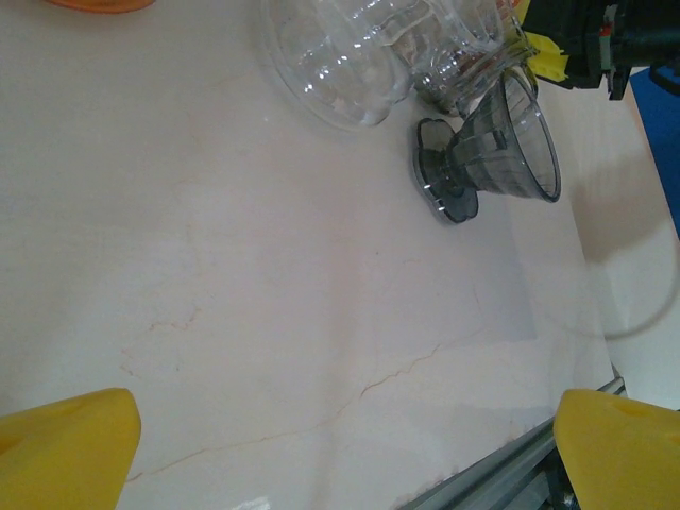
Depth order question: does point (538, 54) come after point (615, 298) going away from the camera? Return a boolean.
false
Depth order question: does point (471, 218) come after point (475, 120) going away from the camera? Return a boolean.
true
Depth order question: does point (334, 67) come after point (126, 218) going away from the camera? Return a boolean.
true
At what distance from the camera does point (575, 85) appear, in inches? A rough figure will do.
14 inches
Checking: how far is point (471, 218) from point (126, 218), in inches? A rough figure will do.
11 inches
